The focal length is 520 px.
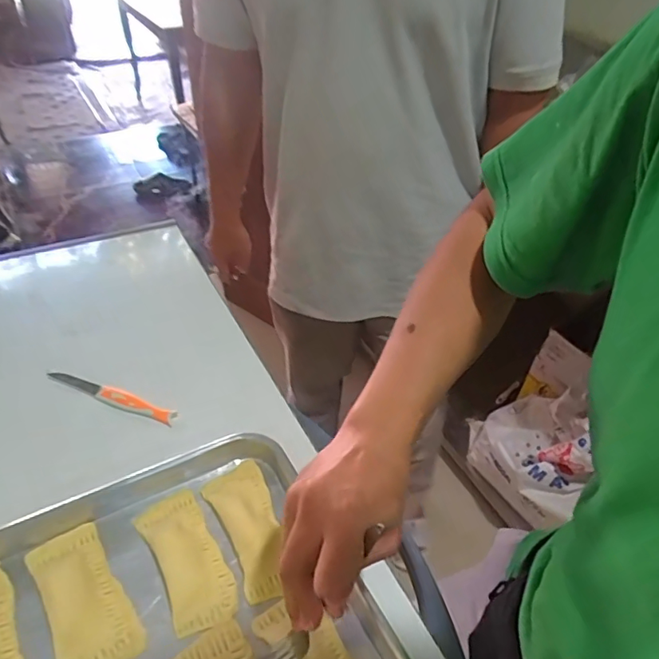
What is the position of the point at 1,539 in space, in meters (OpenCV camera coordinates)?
(-0.268, 0.173, 0.432)

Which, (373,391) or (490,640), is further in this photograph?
(490,640)

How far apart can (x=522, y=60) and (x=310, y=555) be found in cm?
65.8

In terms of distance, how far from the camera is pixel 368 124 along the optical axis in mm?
713

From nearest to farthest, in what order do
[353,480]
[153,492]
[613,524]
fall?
[613,524] → [353,480] → [153,492]

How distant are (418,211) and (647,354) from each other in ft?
2.00

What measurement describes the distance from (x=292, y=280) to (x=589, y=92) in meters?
0.63

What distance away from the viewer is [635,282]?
27.0cm

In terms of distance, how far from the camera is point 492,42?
0.67 metres

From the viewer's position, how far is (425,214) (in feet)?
2.72

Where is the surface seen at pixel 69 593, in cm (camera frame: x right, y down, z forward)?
(-20.4, 20.9, 40.9)

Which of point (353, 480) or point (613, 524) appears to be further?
point (353, 480)

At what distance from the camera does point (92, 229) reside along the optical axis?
8.629ft

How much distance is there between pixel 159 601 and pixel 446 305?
0.33 m

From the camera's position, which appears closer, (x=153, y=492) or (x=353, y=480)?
(x=353, y=480)

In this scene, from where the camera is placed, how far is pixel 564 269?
1.176ft

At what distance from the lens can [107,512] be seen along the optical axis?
462 millimetres

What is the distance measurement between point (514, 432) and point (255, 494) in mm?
967

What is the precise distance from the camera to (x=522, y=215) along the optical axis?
1.185 ft

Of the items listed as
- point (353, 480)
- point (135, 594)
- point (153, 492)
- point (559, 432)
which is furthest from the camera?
point (559, 432)

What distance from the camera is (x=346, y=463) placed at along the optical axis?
0.34 metres

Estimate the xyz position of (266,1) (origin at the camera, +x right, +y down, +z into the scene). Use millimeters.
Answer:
(-96, -509, 857)

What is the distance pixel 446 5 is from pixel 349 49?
0.406 ft
